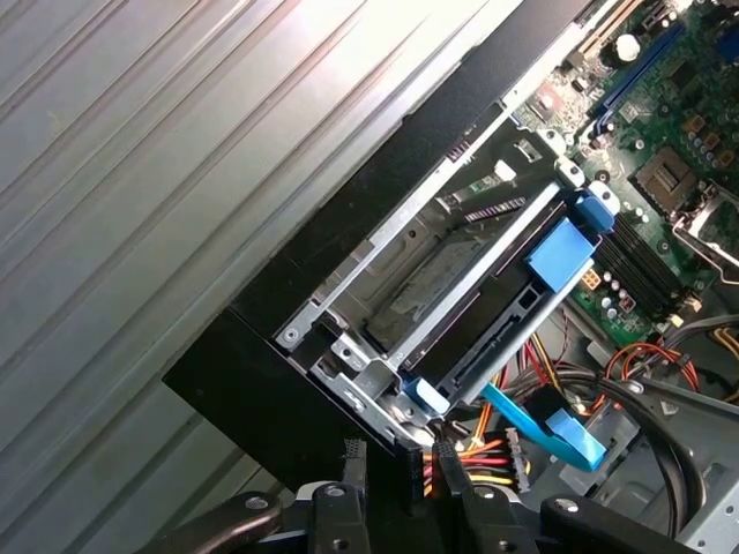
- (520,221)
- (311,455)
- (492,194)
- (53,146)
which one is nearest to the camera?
(311,455)

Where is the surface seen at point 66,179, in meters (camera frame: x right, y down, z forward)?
(-0.210, -0.074, 0.316)

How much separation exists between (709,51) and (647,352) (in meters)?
0.239

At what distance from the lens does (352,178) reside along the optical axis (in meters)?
0.165

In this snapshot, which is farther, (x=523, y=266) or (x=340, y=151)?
(x=340, y=151)

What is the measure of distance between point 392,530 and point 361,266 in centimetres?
9.9

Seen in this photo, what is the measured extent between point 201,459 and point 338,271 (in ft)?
0.783

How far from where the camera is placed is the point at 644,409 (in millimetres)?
290

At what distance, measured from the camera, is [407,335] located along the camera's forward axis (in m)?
0.193

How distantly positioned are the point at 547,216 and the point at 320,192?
0.613 ft

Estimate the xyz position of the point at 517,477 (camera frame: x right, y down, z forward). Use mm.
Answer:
(59, 75, 177)

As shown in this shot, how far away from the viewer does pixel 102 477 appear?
327 mm

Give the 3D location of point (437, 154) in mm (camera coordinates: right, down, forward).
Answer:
(26, -49, 170)

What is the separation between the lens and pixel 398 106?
346mm

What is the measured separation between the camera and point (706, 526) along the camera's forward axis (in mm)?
203

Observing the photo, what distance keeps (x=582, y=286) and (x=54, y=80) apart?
404mm

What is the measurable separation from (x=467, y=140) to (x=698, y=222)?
276mm

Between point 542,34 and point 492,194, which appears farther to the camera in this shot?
point 492,194

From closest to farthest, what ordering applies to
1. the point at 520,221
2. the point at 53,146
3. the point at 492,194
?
the point at 520,221 → the point at 492,194 → the point at 53,146

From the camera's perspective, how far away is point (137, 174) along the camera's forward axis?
0.322 m

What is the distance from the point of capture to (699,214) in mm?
349

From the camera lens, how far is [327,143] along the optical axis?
34.0 centimetres

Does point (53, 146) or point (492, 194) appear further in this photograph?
point (53, 146)
